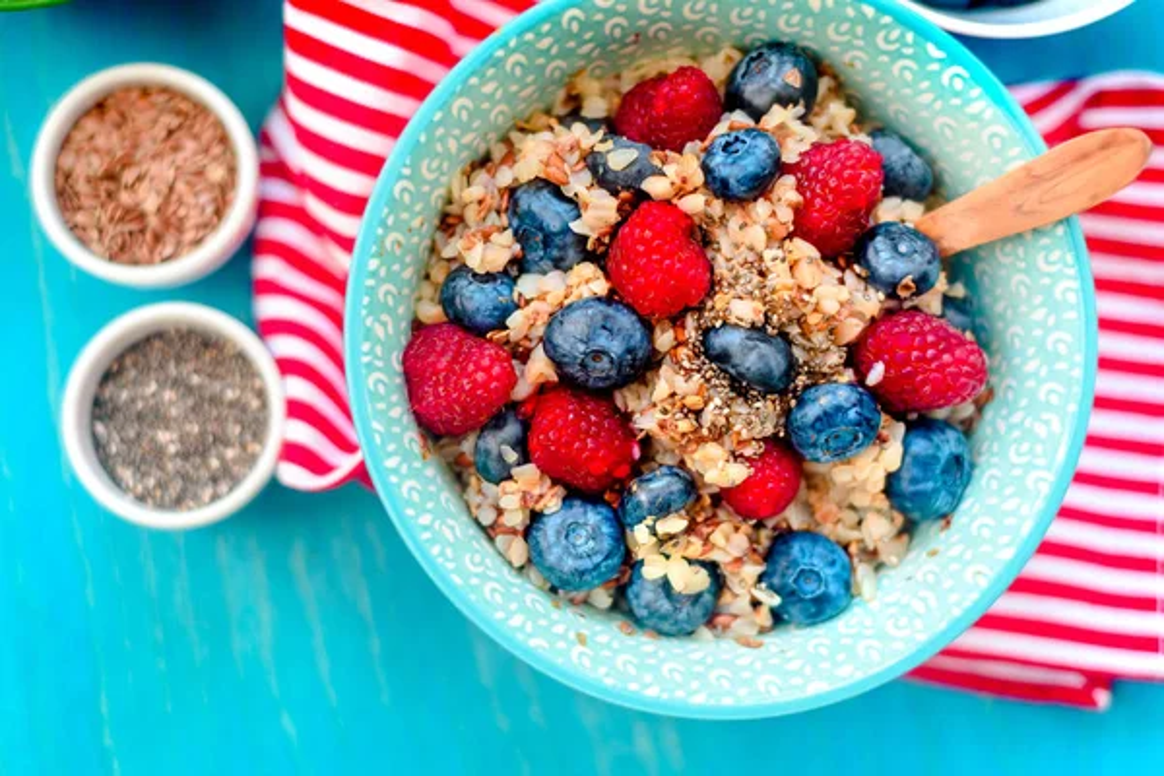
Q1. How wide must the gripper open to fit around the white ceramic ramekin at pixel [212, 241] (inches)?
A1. 1.8 in

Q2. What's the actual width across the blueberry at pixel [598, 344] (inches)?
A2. 0.7 in

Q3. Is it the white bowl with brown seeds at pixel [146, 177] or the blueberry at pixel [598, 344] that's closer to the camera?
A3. The blueberry

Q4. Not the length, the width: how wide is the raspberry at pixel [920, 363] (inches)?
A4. 0.7 in

